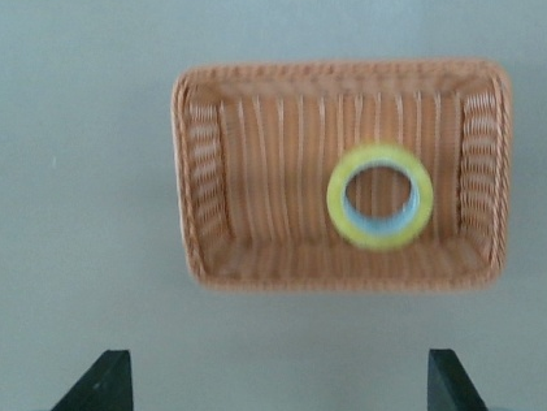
Prompt: Would someone be mistaken to describe the tape located at (370,233) as smaller than the brown basket located at (261,132)?
Response: no

Prompt: If the length of the tape located at (370,233) is found by multiplying the length of the brown basket located at (261,132) by some factor, would a factor smaller than 1 be wrong?
Response: no

